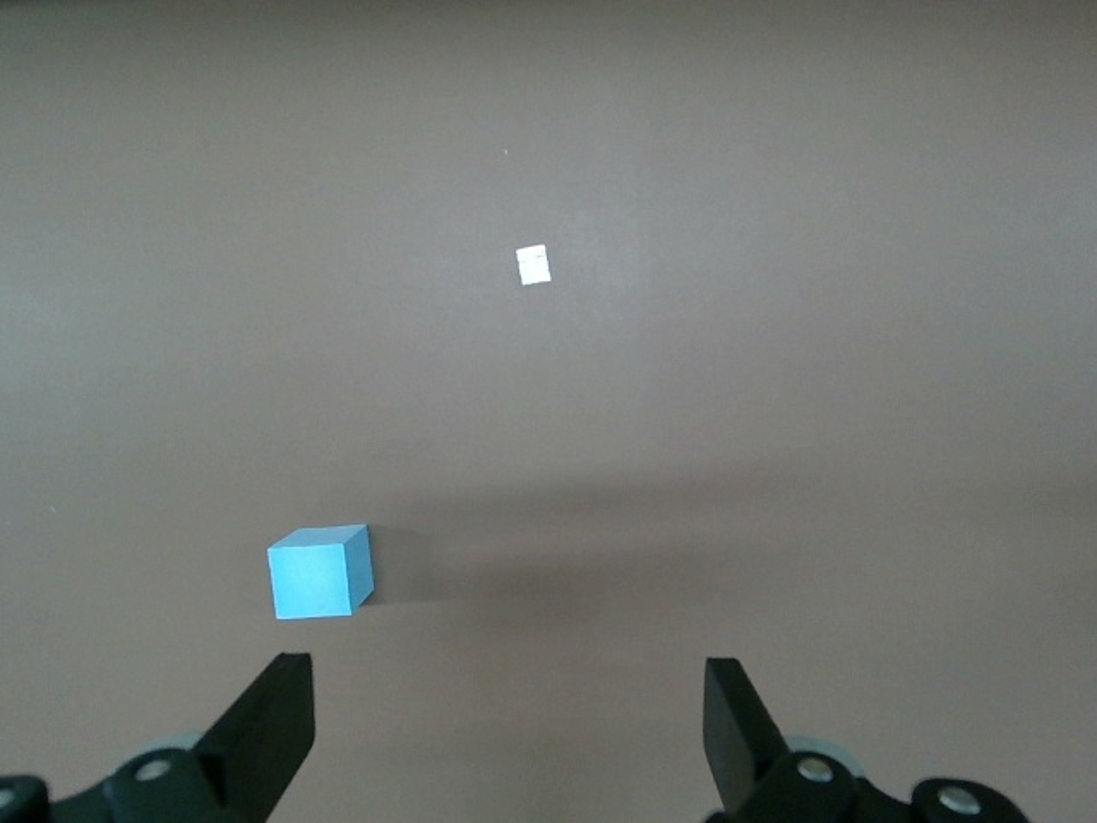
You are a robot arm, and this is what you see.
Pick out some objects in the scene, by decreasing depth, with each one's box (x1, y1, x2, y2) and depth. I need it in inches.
- white paper square: [516, 243, 552, 285], 21.3 in
- blue cube: [267, 525, 374, 619], 20.5 in

